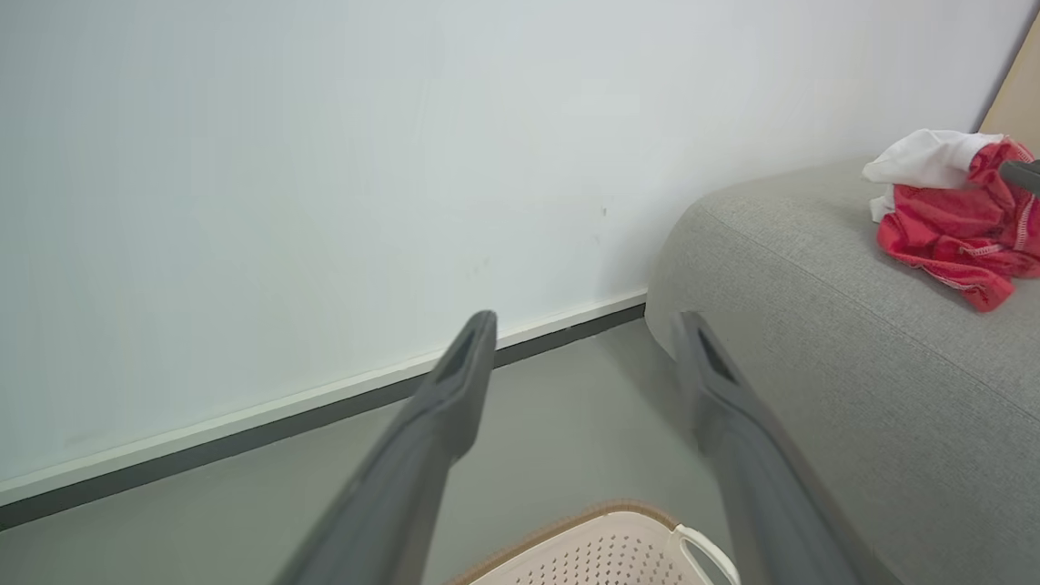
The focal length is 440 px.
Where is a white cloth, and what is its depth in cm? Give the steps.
Pixel: (927, 159)
Endpoints: (919, 130), (942, 187)
Apparent size = √((942 - 919)² + (187 - 130)²) = 61 px
Physical size ≈ 6.0 cm
Distance from the camera = focal length × physical size / apparent size = 440 × 6.0 / 61 = 43.3 cm
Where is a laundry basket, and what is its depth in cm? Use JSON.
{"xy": [611, 555], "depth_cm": 44.0}
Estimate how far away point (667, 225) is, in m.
0.76
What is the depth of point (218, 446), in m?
0.55
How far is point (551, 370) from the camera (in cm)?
73.4
